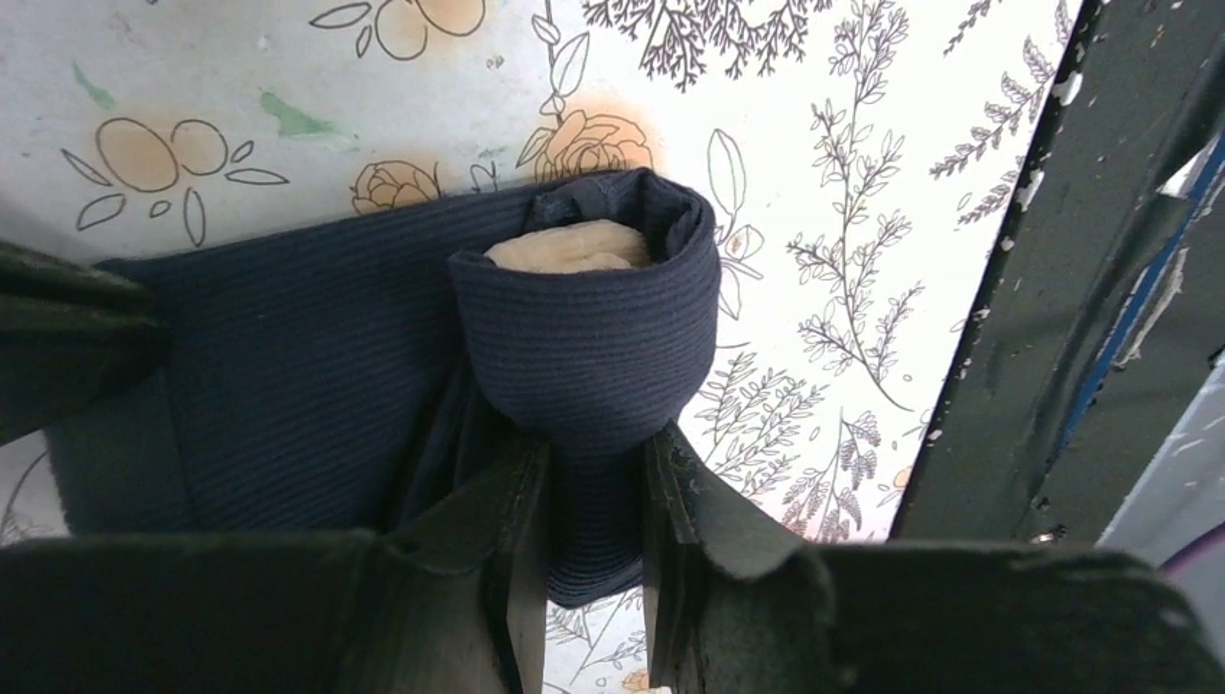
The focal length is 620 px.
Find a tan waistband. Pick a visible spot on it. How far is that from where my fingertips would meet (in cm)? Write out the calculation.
Where the fingertips would meet: pixel (606, 432), depth: about 14.9 cm
Tan waistband: pixel (566, 247), depth: about 12.2 cm
Forward = object depth - fingertip depth = 12.2 - 14.9 = -2.7 cm
Right of the fingertips: about -0.7 cm
Down from the fingertips: about -3.9 cm
Total distance = sqrt(forward^2 + right^2 + down^2) = sqrt((-2.7)^2 + (-0.7)^2 + (-3.9)^2) = 4.8 cm
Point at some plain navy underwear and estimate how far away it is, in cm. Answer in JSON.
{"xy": [304, 362], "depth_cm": 12.8}
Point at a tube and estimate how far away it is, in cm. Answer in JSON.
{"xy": [600, 326], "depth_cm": 10.7}
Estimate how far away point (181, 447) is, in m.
0.125
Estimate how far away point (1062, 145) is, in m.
0.159
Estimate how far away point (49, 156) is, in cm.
10.4
